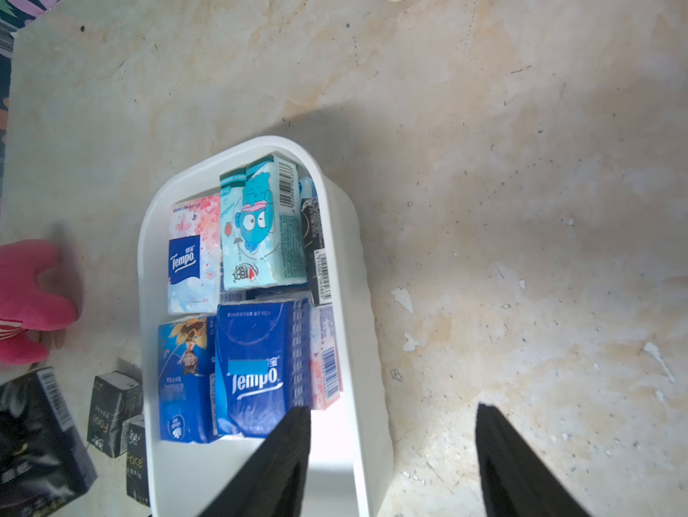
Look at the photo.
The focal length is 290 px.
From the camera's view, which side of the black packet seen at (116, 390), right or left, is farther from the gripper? left
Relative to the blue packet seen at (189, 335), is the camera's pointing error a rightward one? yes
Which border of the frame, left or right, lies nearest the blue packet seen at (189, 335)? left
